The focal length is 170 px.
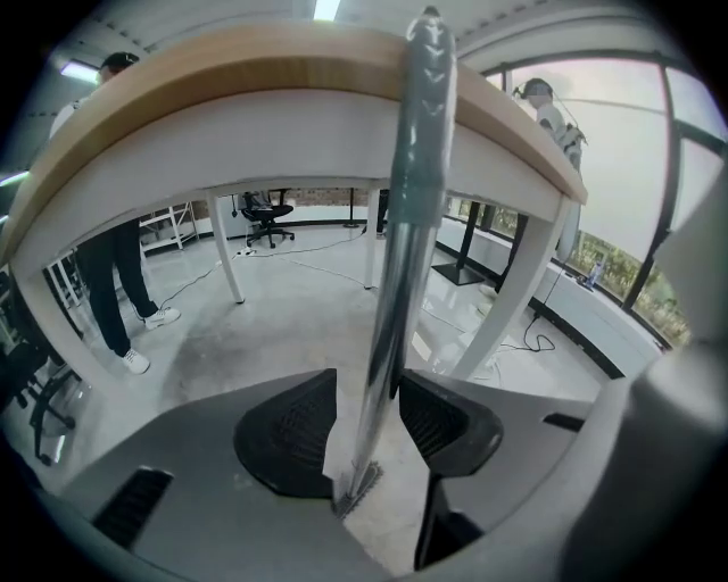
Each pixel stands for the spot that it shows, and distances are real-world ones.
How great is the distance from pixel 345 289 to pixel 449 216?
6.905 ft

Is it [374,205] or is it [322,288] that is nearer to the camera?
[374,205]

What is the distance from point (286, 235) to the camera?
2219 mm

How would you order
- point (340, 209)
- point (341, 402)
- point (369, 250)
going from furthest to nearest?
point (340, 209)
point (369, 250)
point (341, 402)

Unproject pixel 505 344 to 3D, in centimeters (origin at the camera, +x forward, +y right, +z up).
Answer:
(78.1, 77.6, -30.2)

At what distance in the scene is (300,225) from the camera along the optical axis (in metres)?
2.797

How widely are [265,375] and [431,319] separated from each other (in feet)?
2.842

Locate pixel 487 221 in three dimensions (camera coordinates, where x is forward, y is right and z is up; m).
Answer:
(1.673, 1.405, 0.815)

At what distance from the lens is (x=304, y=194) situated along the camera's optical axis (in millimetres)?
2560

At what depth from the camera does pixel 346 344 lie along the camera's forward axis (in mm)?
758

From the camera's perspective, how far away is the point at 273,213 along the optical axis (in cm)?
171.2

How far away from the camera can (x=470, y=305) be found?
1.084 m

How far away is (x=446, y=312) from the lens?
1.008m

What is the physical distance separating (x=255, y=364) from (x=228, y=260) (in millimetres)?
580

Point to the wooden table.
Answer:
(226, 81)

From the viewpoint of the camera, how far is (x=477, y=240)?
5.210 feet

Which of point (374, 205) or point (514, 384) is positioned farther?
point (374, 205)

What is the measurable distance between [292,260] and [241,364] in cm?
108.6
